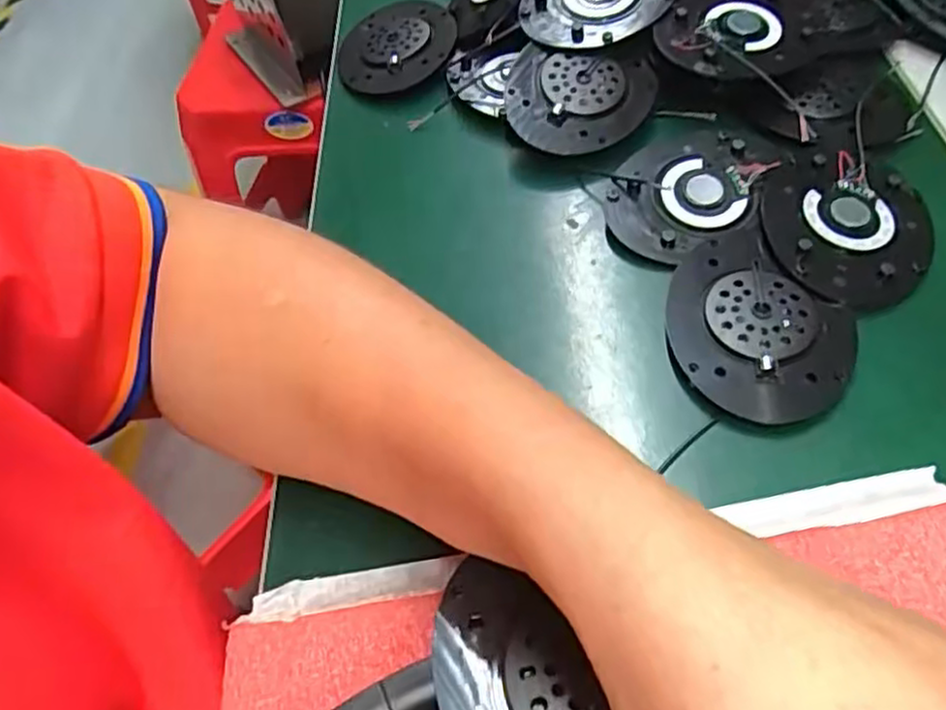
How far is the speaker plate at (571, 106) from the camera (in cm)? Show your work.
Endpoints: (503, 100), (655, 100)
True size ≈ 7.3 cm
Size in the image = 655 − 503 = 152 px
Focal length ≈ 720 px
Distance = focal length × true size ÷ size in the image = 720 × 7.3 ÷ 152 = 34.6 cm
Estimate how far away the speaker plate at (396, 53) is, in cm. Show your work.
Endpoints: (338, 76), (454, 18)
True size ≈ 7.4 cm
Size in the image = √((454 − 338)² + (76 − 18)²) = 130 px
Distance = focal length × true size ÷ size in the image = 720 × 7.4 ÷ 130 = 41.0 cm
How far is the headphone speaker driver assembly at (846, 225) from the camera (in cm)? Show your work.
Endpoints: (760, 226), (933, 227)
True size ≈ 7.1 cm
Size in the image = √((933 − 760)² + (227 − 226)²) = 173 px
Distance = focal length × true size ÷ size in the image = 720 × 7.1 ÷ 173 = 29.5 cm
